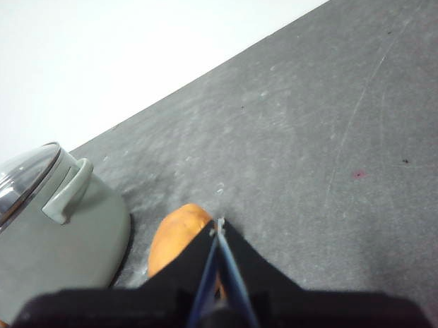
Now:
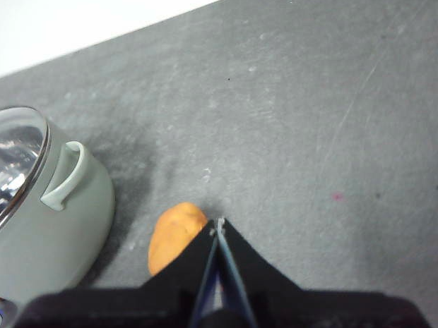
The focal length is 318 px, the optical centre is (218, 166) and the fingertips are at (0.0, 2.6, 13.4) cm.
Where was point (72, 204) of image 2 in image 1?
[77, 219]
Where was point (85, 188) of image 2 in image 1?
[93, 207]
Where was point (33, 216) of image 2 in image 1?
[33, 226]
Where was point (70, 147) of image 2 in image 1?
[77, 164]
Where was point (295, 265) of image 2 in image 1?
[317, 252]
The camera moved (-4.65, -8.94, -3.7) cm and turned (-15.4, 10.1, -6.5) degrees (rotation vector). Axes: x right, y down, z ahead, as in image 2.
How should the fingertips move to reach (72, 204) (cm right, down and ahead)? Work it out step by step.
Match in image 1: (77, 219)
Lens distortion: small
Without the rotation = (77, 219) rotated by (15.4, -10.1, 6.5) degrees = (3, 112)
Parallax in y = 112 − 204 = -92 px
Pixels from centre = 112 − 166 = -54 px
Depth = (focal length × move down − pixels from centre × move ahead) / parallax = (318 × (-8.94) − (-54) × (-3.7)) / (-92) = (-2842.92 − 199.8) / (-92) = -3042.72 / (-92) = 33.1 cm
Right of the camera ≈ -15.0 cm
Down from the camera ≈ 4.0 cm
Offset = (right, down, depth) − fingertips = (-15.0, 4.0, 33.1) − (0.0, 2.6, 13.4) = (-15.0, 1.4, 19.7) cm
Would closing now pinch that exact spot? no
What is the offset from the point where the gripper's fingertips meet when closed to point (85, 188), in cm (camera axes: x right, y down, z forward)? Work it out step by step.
Match in image 1: (93, 207)
Lens distortion: small
Without the rotation = (93, 207) rotated by (15.4, -10.1, 6.5) degrees = (22, 101)
Parallax in y = 101 − 188 = -87 px
Pixels from centre = 101 − 166 = -65 px
Depth = (focal length × move down − pixels from centre × move ahead) / parallax = (318 × (-8.94) − (-65) × (-3.7)) / (-87) = (-2842.92 − 240.5) / (-87) = -3083.42 / (-87) = 35.4 cm
Right of the camera = (x − centre x) × depth / focal length = (85 − 218) × 35.4 / 318 = -14.8 cm
Down from the camera = (y − centre y) × depth / focal length = (188 − 166) × 35.4 / 318 = 2.4 cm
Offset = (right, down, depth) − fingertips = (-14.8, 2.4, 35.4) − (0.0, 2.6, 13.4) = (-14.8, -0.2, 22.0) cm
Would closing now pinch that exact spot? no
